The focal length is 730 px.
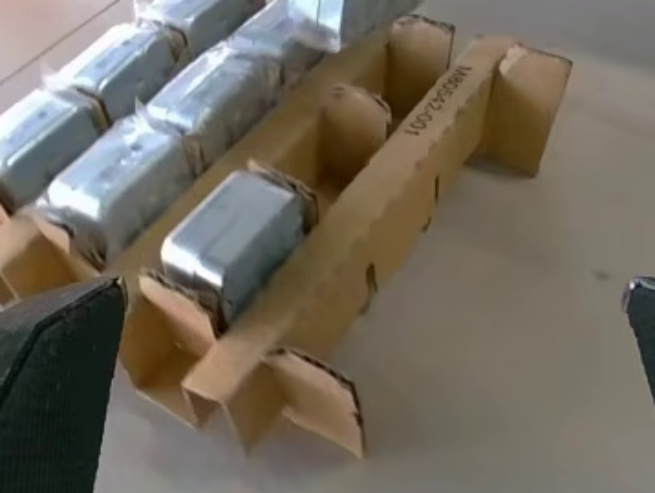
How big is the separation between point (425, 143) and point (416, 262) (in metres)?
0.041

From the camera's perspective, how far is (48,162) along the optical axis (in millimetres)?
237

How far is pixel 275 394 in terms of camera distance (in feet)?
0.652

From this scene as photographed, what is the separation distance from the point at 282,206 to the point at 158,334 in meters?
0.054

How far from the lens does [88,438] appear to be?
0.084 meters

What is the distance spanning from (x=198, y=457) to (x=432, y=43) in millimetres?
169

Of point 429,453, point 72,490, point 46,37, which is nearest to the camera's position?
point 72,490

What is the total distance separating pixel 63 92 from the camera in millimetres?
249

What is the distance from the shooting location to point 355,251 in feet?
0.694

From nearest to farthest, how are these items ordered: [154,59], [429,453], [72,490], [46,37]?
[72,490], [429,453], [154,59], [46,37]

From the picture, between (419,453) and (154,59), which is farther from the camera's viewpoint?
(154,59)

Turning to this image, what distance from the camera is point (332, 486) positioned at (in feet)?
0.633

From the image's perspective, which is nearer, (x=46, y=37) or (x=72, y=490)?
(x=72, y=490)

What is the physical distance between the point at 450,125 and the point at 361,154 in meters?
0.034

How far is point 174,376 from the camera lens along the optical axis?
21.7 centimetres

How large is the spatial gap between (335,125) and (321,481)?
0.124 meters

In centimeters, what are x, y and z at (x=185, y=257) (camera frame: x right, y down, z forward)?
(-3.9, 0.3, 19.7)

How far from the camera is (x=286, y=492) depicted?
0.629ft

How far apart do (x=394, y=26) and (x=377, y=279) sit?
103 millimetres

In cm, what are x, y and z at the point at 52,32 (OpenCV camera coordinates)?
(-13.9, -10.8, 35.9)

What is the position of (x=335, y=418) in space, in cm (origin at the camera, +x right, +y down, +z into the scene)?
(0.2, 4.7, 19.3)

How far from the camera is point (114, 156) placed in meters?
0.220
